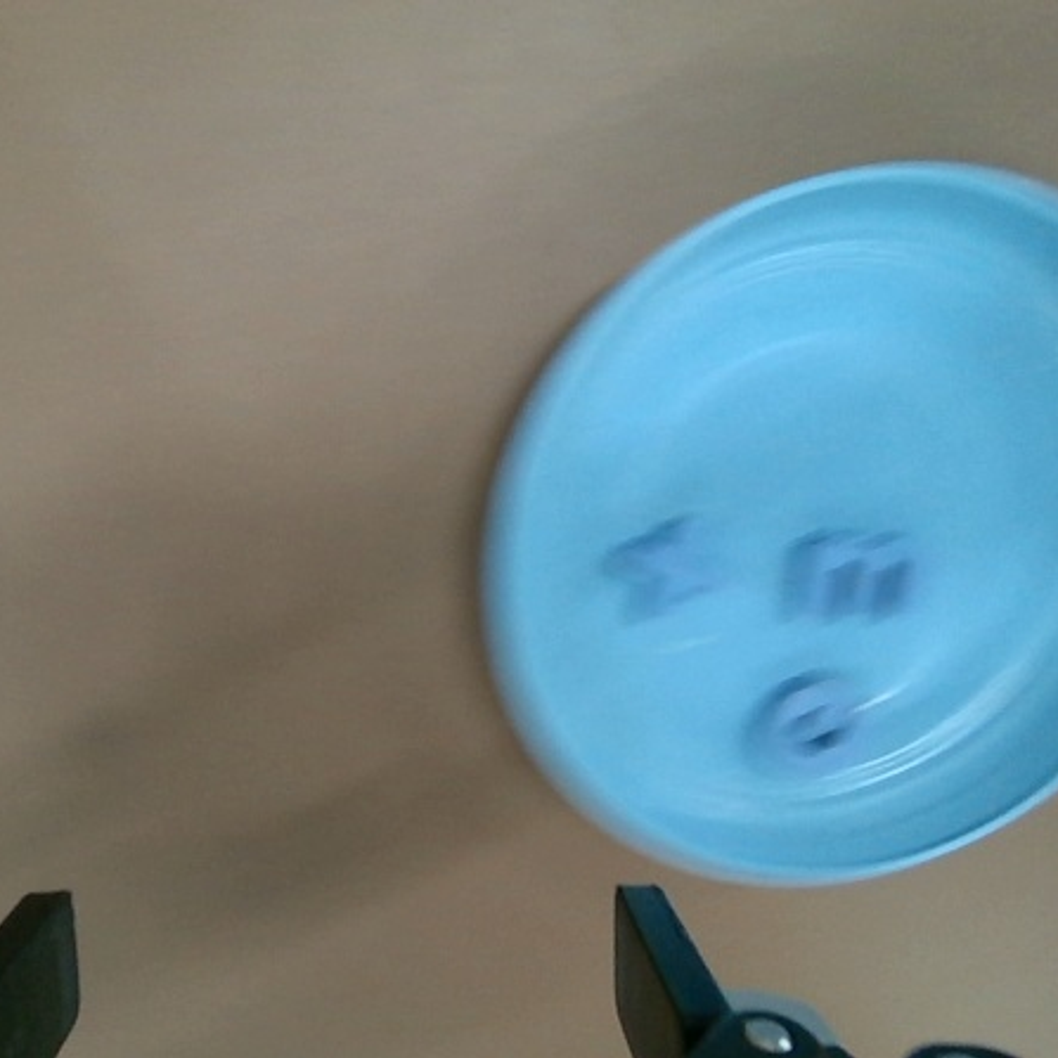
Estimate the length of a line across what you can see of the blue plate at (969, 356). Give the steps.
Actual span ≈ 19.7 cm
Edges: (820, 176), (820, 884)
Span in the image = 884 - 176 = 708 px
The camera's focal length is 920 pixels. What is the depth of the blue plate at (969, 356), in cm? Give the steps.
Depth = focal length · actual span / span in the image = 920 · 19.7 / 708 = 25.6 cm
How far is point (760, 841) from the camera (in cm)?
27.6
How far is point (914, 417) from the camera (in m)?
0.258
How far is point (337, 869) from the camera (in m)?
0.287
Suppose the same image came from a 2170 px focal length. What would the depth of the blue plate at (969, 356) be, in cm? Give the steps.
Depth = focal length · actual span / span in the image = 2170 · 19.7 / 708 = 60.4 cm
